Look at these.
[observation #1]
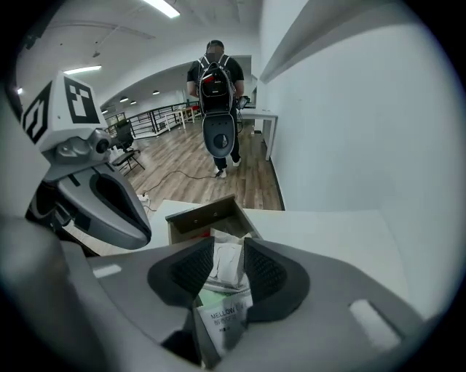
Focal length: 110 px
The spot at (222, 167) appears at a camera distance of 1.5 m.
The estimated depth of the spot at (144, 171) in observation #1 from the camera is 1.7 m.
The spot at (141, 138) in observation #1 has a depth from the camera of 3.6 m.
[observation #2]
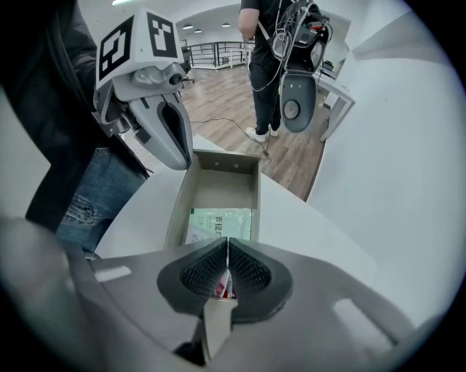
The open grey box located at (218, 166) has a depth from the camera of 0.2 m.
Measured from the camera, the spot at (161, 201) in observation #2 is 0.2 m away.
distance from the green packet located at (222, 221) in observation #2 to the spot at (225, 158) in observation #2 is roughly 0.1 m
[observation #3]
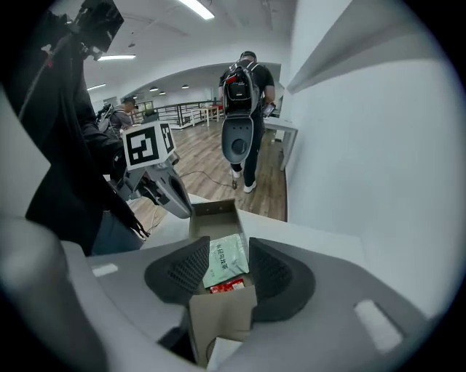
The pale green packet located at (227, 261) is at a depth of 0.2 m.
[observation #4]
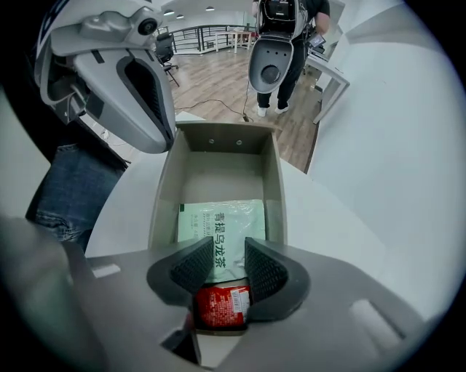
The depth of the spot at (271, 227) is 0.1 m.
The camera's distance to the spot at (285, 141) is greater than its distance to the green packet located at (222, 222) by 1.0 m.
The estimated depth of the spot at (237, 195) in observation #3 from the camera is 1.4 m.
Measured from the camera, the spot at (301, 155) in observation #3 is 1.1 m away.
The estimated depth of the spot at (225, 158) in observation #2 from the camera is 0.2 m.
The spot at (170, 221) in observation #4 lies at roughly 0.1 m from the camera.
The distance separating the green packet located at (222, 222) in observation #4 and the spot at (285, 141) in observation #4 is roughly 1.3 m.
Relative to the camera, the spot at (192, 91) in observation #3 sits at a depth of 4.2 m.
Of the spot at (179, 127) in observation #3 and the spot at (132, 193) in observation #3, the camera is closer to the spot at (132, 193) in observation #3.
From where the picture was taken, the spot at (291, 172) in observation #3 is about 1.4 m away.
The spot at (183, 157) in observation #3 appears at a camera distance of 2.1 m.
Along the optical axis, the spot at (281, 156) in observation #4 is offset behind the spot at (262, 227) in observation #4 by 1.0 m.
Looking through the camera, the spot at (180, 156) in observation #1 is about 2.1 m away.
